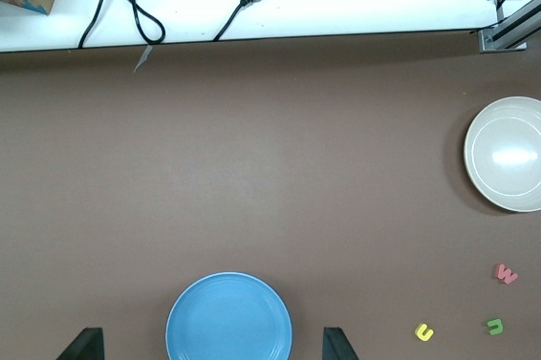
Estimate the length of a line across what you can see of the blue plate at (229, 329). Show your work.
Physical span ≈ 19.8 cm
Edges: (165, 336), (291, 336)
Apparent span = 291 − 165 = 126 px
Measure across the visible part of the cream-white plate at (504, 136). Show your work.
Physical span ≈ 19.0 cm
Edges: (502, 98), (502, 207)
Apparent span = 207 − 98 = 109 px
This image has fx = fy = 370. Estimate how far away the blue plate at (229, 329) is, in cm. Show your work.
Distance from the camera = focal length × physical span / apparent span = 370 × 19.8 / 126 = 58.1 cm
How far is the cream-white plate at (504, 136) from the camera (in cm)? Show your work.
Distance from the camera = focal length × physical span / apparent span = 370 × 19.0 / 109 = 64.5 cm
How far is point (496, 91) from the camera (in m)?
0.649
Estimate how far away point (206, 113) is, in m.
0.624
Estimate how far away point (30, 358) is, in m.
0.587
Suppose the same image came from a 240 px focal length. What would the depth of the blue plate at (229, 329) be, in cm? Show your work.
Distance from the camera = focal length × physical span / apparent span = 240 × 19.8 / 126 = 37.7 cm
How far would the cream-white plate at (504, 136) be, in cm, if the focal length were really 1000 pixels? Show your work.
Distance from the camera = focal length × physical span / apparent span = 1000 × 19.0 / 109 = 174.3 cm
